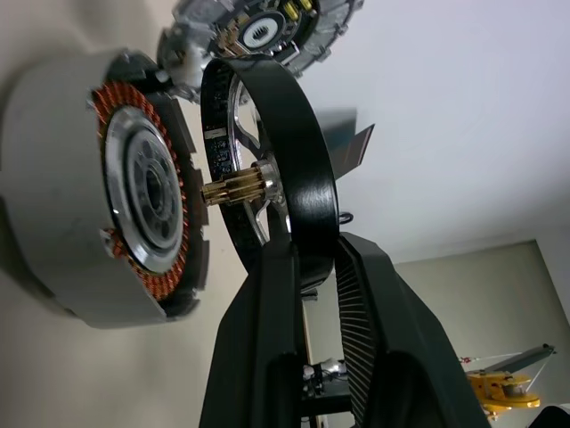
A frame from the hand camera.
Operator: How far is the rotor at (279, 135) from where the picture was taken? Report lengths in inches.
Robot: 3.5 inches
Operator: Can you measure the spot at (45, 266) to the spot at (234, 315)? Report lengths in inches.
Robot: 2.2 inches
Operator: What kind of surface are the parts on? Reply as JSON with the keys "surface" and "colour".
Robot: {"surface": "smooth, plain surface", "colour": "pale off-white"}
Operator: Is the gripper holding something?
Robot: Yes, the gripper is holding a black ring-shaped part.
Operator: How much farther from the camera is the spot at (287, 99) than the spot at (225, 318)? Report lengths in inches.
Robot: 0.9 inches
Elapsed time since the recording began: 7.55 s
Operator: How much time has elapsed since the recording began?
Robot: 7.55 s have elapsed since the recording began.
Operator: Depth estimate for the spot at (45, 266), please. Report lengths in inches.
Robot: 3.5 inches
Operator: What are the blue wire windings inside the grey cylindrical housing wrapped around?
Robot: The windings in the grey housing are copper-orange rather than blue, and they are arranged around a round metal centre.
